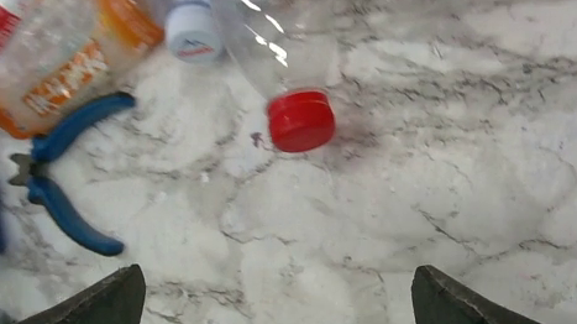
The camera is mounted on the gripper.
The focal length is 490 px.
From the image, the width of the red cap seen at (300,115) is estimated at 1.2 inches.
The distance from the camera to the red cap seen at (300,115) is 8.8 inches.
